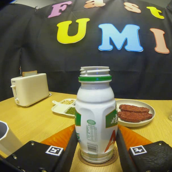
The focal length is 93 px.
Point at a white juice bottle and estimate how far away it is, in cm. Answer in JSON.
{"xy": [96, 114], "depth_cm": 9.3}
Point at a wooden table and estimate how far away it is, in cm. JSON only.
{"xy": [33, 119], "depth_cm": 30.3}
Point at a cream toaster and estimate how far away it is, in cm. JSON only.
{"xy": [29, 89], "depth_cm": 42.0}
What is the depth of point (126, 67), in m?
0.69
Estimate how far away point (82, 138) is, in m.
0.10
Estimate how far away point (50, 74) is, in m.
0.82
